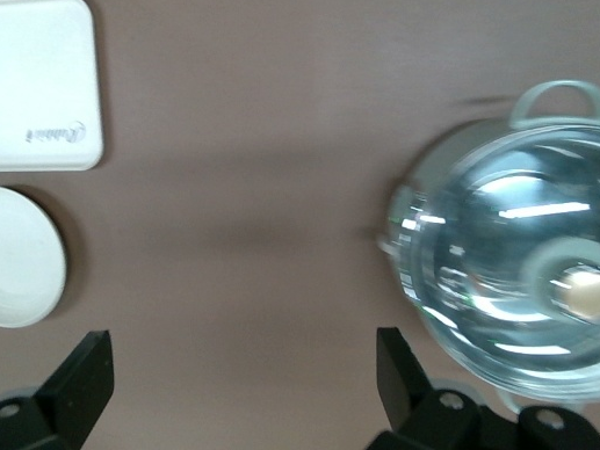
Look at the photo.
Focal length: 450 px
(1) Figure out whether the pot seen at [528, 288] lies left or right of the hand.
(A) right
(B) left
Solution: A
